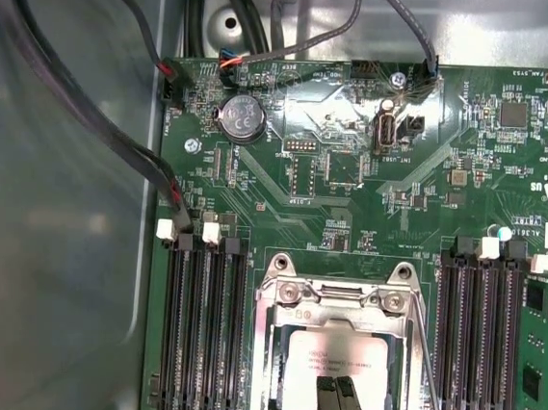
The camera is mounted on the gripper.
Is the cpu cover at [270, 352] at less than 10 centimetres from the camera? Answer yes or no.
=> No.
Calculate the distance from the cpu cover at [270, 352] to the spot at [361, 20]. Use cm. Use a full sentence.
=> The direct distance between the cpu cover at [270, 352] and the spot at [361, 20] works out to 16.6 centimetres.
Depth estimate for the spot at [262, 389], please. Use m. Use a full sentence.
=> In camera coordinates, the spot at [262, 389] has a depth of 0.172 metres.
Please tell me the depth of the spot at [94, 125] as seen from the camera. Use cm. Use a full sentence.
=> Along the camera's viewing axis, the spot at [94, 125] is 10.9 centimetres out.
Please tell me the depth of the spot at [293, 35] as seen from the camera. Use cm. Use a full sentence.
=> The range from the camera to the spot at [293, 35] is 19.8 centimetres.
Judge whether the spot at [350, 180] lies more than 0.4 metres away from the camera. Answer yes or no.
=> No.
